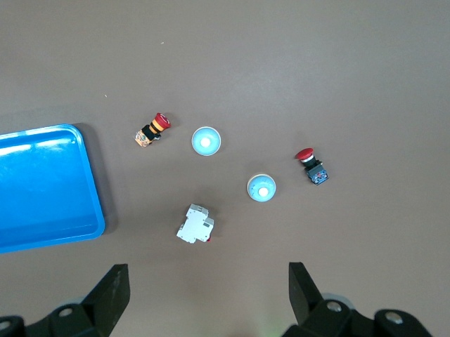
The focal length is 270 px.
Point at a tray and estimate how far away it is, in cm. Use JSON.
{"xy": [49, 198], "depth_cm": 62.9}
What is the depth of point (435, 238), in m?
0.637
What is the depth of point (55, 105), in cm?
59.2
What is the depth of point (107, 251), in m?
0.654
